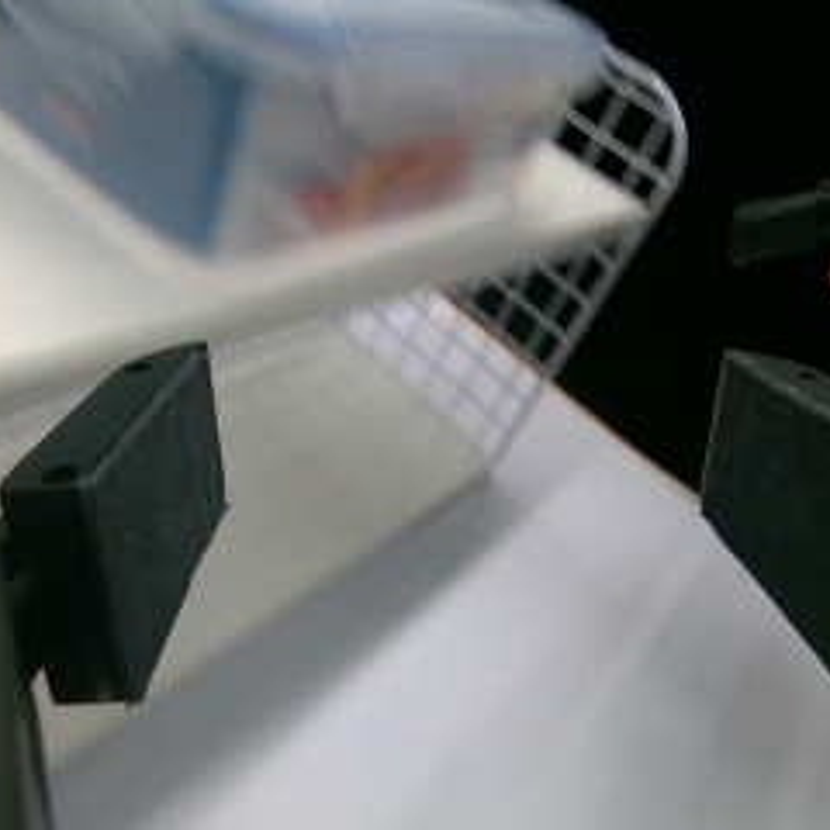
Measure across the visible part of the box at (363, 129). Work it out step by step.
Actual size ≈ 18.3 cm
Edge pixels: (22, 129), (551, 129)
Size in pixels = 551 − 22 = 529 px
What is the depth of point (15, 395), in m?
0.171
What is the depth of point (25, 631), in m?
0.070
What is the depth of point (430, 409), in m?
0.522
